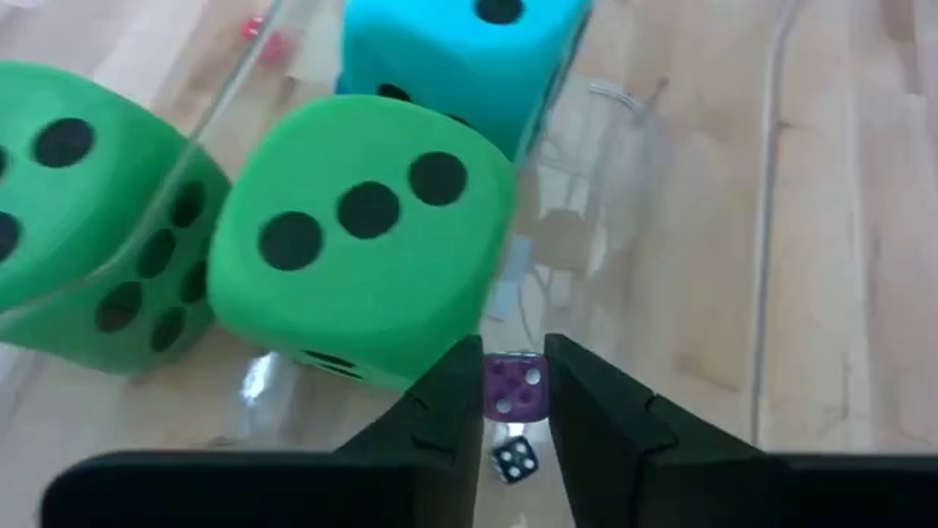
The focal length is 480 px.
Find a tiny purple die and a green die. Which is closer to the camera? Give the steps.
Tiny purple die: pixel (516, 371), depth ≈ 9.6 cm
Green die: pixel (370, 207), depth ≈ 12.9 cm
Comparison: 9.6 < 12.9
Closer to the camera: tiny purple die
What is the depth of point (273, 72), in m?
0.245
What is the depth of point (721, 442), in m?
0.060
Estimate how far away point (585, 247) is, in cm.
22.4
